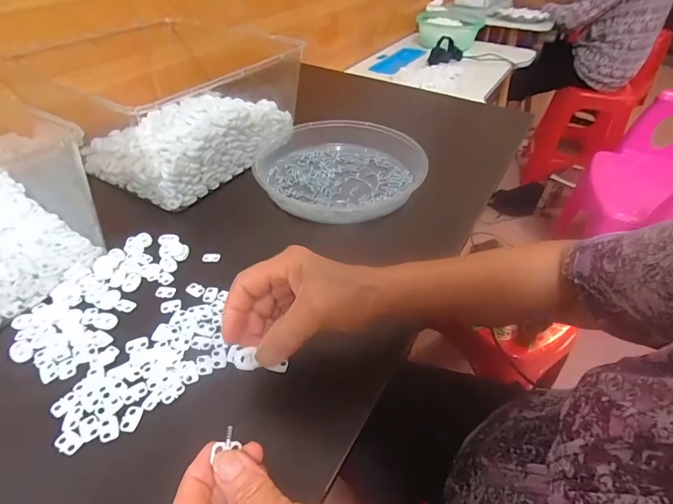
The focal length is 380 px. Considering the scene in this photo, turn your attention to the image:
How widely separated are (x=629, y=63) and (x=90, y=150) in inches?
76.02

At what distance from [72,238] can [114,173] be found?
0.388ft

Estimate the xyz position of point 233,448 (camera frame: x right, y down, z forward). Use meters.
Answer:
(-0.061, 0.117, 0.226)

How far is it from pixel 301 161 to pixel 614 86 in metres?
1.73

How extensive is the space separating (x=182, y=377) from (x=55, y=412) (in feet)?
0.31

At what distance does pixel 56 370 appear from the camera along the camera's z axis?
320 mm

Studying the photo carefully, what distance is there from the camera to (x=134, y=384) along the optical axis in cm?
31.1

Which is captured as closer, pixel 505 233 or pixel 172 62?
pixel 172 62

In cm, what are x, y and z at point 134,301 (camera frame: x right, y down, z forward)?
(-20.0, 4.9, 37.7)

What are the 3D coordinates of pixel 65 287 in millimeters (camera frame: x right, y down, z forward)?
(-273, 35, 384)

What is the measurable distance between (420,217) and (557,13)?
112.5 cm

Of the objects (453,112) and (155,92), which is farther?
(453,112)

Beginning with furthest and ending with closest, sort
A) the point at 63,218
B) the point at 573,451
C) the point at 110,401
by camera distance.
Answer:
the point at 63,218 → the point at 110,401 → the point at 573,451

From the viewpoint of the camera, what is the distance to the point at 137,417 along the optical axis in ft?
0.96

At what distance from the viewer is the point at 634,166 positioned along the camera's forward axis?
1279 mm

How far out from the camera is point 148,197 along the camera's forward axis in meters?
0.49

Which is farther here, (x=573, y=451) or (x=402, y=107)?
(x=402, y=107)

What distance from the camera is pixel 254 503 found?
195 mm

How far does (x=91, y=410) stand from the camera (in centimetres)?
29.6

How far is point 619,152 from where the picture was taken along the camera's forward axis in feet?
4.24

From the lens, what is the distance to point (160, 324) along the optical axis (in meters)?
0.36

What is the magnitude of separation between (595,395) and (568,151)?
199.2 cm

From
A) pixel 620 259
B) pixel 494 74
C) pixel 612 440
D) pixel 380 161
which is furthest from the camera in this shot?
pixel 494 74
